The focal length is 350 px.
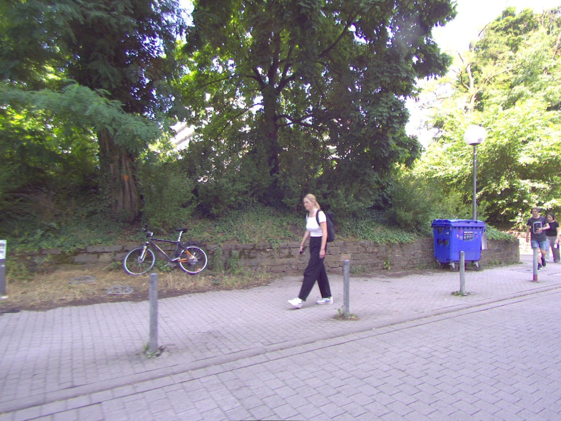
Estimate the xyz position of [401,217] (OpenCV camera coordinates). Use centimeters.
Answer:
(351, 19, 1013)

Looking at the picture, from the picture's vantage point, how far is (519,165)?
16765 mm

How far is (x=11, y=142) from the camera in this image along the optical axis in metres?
7.73

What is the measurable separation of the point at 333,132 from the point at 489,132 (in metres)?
9.83

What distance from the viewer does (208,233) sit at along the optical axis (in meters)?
7.77

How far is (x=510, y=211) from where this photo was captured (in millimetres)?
16815

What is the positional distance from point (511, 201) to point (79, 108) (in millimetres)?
18231

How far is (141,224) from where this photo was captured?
24.0 feet

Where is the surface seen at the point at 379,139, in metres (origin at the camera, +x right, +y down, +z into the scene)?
(2.47, -1.70, 8.75)

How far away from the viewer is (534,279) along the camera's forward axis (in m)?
7.90

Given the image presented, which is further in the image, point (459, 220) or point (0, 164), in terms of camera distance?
point (459, 220)

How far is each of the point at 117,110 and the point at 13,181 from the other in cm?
340

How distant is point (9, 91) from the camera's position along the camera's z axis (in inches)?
191

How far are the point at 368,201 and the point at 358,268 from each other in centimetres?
297

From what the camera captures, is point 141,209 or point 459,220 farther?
point 459,220

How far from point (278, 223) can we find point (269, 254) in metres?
1.05

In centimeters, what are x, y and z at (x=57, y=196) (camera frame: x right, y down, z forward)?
(-527, -30, 799)

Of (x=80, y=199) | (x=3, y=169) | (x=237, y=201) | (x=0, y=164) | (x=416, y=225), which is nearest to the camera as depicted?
(x=0, y=164)

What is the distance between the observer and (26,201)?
7.43 m

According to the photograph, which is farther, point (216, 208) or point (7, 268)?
point (216, 208)

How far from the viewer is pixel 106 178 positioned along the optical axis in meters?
7.97

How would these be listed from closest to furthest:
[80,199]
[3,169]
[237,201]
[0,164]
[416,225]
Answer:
1. [0,164]
2. [3,169]
3. [80,199]
4. [237,201]
5. [416,225]

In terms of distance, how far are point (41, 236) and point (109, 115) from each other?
2.69m
